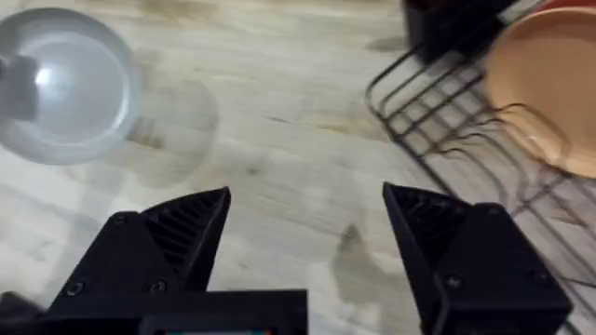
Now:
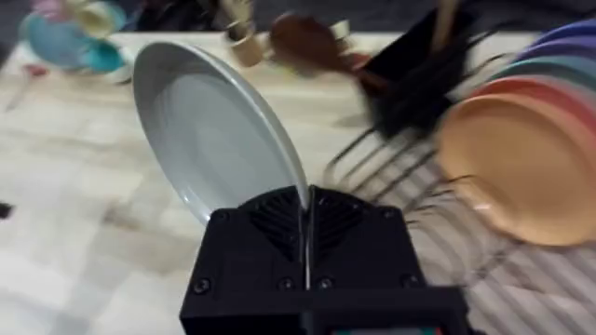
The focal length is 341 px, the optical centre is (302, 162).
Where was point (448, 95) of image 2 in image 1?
[500, 15]
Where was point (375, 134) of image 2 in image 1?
[414, 58]
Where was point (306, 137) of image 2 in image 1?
[339, 59]
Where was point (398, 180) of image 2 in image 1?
[438, 106]
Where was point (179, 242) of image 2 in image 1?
[205, 164]
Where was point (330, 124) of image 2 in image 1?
[364, 46]
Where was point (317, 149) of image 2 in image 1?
[350, 72]
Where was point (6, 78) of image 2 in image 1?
out of view
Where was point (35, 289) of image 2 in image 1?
[67, 204]
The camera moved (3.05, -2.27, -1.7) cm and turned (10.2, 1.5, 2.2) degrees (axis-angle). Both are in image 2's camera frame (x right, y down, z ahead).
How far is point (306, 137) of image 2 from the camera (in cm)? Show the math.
Same point in image 1: (339, 59)
Lens distortion: small
Corrected for the turn = (339, 59) rotated by (-10.2, -1.5, -2.2) degrees = (326, 122)
Shift in x = 326 − 306 = 20 px
Pixels from centre = 326 − 302 = 24 px
Depth = (focal length × move right − pixels from centre × move ahead) ÷ shift = (341 × 3.05 − 24 × (-1.7)) ÷ 20 = (1040.05 − (-40.8)) ÷ 20 = 1080.85 ÷ 20 = 54.0 cm
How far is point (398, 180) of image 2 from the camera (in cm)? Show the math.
Same point in image 1: (438, 106)
Lens distortion: small
Corrected for the turn = (438, 106) rotated by (-10.2, -1.5, -2.2) degrees = (425, 163)
Shift in x = 425 − 398 = 27 px
Pixels from centre = 425 − 302 = 123 px
Depth = (focal length × move right − pixels from centre × move ahead) ÷ shift = (341 × 3.05 − 123 × (-1.7)) ÷ 27 = (1040.05 − (-209.1)) ÷ 27 = 1249.15 ÷ 27 = 46.3 cm
